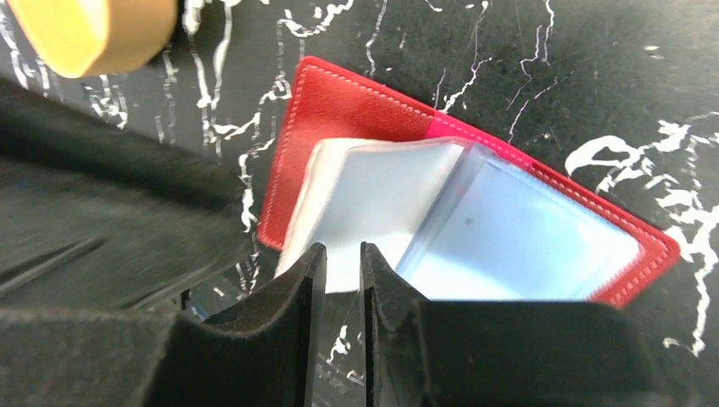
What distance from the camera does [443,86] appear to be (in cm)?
15.0

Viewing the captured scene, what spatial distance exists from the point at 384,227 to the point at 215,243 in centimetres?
9.2

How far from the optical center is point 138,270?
3.66 inches

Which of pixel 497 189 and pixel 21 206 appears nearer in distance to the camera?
pixel 21 206

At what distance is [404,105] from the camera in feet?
0.524

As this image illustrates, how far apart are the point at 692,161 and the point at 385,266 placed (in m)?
0.105

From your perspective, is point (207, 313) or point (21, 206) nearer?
point (21, 206)

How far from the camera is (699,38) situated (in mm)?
107

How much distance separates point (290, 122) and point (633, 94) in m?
0.148

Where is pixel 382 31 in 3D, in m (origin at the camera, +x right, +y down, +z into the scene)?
(0.010, -0.074, 0.154)

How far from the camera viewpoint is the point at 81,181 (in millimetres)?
82

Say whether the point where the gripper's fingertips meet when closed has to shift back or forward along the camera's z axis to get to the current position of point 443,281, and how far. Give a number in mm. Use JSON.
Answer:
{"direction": "forward", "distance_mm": 24}

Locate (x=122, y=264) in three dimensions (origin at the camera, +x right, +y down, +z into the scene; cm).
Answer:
(-5.9, 1.4, 9.1)

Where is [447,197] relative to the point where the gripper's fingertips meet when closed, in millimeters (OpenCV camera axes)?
(46, -22, 11)

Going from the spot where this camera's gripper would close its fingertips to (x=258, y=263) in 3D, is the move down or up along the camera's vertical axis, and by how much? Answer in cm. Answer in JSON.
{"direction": "down", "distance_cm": 2.3}

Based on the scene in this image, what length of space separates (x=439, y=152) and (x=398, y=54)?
45mm

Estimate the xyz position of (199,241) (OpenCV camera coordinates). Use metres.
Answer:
(-0.043, 0.009, 0.098)

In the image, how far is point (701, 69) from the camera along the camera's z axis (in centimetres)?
10.9

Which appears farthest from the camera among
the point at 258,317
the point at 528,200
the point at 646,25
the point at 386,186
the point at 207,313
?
the point at 207,313

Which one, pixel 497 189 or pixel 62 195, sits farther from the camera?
pixel 497 189

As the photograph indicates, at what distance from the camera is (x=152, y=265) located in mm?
94

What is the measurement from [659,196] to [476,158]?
0.063 m

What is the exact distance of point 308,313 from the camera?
11.3 cm

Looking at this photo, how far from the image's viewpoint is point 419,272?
17.9 centimetres

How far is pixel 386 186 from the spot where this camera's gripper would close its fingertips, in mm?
39

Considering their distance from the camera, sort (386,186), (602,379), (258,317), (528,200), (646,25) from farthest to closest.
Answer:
(386,186) > (528,200) > (646,25) > (258,317) > (602,379)

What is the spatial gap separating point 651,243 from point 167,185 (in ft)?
0.546
